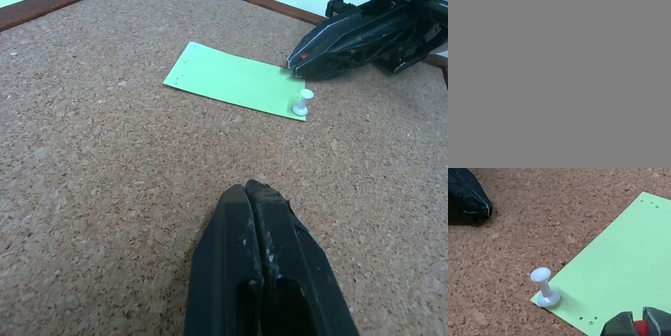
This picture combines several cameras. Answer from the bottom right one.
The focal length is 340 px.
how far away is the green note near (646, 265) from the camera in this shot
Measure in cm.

12.8 centimeters

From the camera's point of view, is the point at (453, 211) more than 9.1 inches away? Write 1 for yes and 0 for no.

0

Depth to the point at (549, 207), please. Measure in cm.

17.0 centimeters

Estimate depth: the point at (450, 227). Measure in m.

0.172 meters

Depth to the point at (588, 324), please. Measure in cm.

11.3 centimeters

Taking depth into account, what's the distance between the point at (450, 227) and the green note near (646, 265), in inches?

3.8 inches

